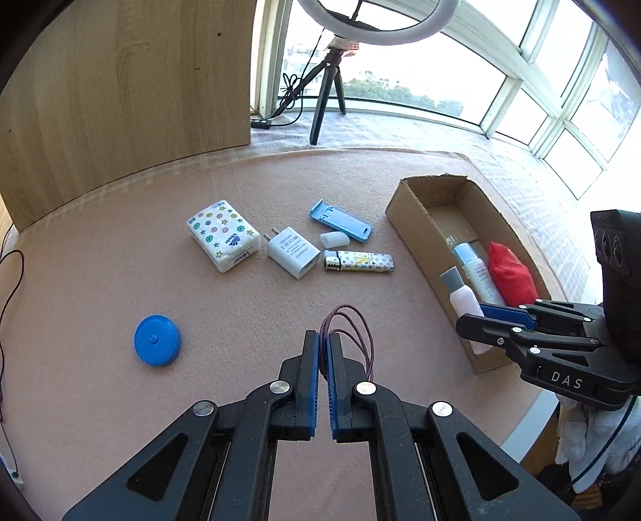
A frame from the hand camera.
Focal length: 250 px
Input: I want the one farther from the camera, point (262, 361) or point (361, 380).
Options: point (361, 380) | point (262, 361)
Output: point (262, 361)
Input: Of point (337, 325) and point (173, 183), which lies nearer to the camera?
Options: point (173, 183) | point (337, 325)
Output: point (337, 325)
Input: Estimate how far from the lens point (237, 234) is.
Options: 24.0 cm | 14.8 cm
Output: 24.0 cm
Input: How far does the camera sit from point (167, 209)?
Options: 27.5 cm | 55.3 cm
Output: 27.5 cm
